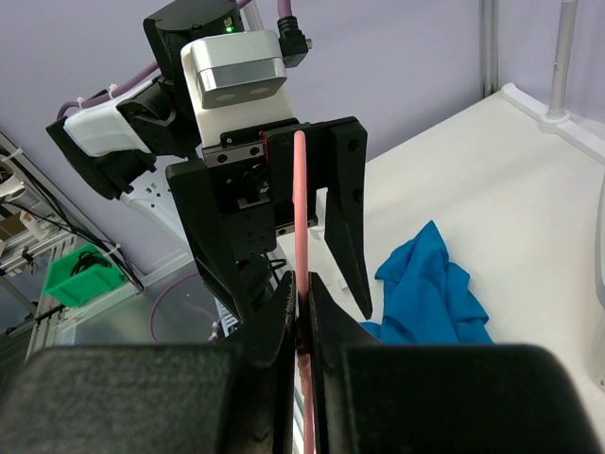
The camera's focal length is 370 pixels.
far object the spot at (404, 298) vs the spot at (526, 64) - the spot at (526, 64)
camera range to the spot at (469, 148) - 83 centimeters
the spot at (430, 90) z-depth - 92 centimeters
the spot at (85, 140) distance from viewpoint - 45 centimeters
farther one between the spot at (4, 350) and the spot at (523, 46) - the spot at (4, 350)
